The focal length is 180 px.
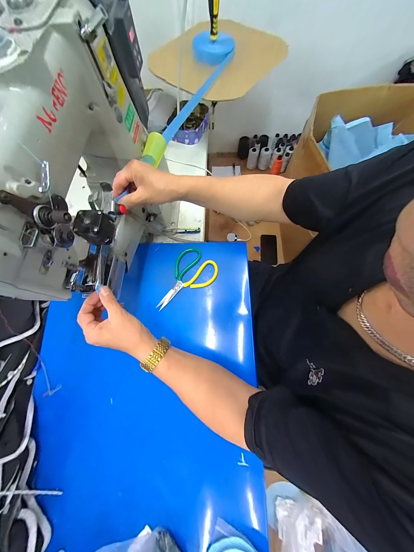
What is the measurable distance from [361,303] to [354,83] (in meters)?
1.425

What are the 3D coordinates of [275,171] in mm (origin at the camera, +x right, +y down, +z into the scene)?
(428, -651, 1099)

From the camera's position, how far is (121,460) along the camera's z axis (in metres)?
0.423

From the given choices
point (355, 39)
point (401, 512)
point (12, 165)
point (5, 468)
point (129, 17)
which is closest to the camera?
point (401, 512)

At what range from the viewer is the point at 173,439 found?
0.491 metres

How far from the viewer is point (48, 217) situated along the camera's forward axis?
0.179m

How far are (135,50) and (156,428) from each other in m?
0.866

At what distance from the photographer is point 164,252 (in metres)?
0.510

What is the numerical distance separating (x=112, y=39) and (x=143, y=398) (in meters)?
0.798

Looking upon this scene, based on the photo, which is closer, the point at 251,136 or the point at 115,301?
the point at 115,301

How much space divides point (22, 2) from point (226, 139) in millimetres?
1069

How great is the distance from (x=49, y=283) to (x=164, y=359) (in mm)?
195

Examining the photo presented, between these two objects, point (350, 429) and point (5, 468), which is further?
point (5, 468)

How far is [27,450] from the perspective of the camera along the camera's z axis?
390 millimetres

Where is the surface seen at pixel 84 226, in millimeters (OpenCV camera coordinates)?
(-183, -73, 263)

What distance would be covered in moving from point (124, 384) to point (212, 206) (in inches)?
22.42

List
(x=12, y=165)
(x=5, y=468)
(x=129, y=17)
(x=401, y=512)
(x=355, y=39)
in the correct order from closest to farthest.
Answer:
1. (x=401, y=512)
2. (x=12, y=165)
3. (x=129, y=17)
4. (x=5, y=468)
5. (x=355, y=39)

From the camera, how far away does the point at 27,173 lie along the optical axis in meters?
0.175

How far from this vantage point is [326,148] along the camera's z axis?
71.8 centimetres

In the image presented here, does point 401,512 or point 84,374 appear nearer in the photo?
point 401,512

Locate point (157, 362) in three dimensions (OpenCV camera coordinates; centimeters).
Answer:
(-8.2, 14.3, 29.0)

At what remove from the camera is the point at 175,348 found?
332 millimetres

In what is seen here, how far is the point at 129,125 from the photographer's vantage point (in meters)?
0.337
